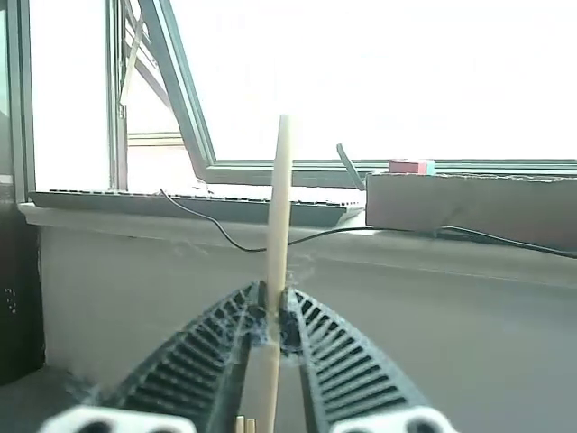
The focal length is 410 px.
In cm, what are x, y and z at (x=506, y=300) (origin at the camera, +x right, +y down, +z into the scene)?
(18.1, 7.3, 35.7)

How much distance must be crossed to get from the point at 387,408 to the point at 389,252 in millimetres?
296

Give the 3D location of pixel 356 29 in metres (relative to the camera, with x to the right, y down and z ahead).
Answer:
(0.099, -0.323, 0.702)

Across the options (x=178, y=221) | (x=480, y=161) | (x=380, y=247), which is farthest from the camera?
(x=480, y=161)

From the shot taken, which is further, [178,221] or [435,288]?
[178,221]

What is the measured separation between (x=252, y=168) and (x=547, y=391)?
2.104 ft

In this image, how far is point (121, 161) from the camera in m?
0.74

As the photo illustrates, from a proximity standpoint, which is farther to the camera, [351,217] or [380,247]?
[351,217]

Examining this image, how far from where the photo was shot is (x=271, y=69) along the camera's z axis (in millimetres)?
777

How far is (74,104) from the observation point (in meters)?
0.66

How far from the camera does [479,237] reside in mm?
343

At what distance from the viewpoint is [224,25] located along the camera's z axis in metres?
0.76

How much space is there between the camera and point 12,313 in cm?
60.3

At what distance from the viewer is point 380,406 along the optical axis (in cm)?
8.2

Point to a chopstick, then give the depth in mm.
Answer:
(281, 207), 128 mm

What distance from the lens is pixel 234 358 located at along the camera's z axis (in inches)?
3.76

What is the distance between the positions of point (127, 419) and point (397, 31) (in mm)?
728

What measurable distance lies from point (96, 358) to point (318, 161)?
511 mm
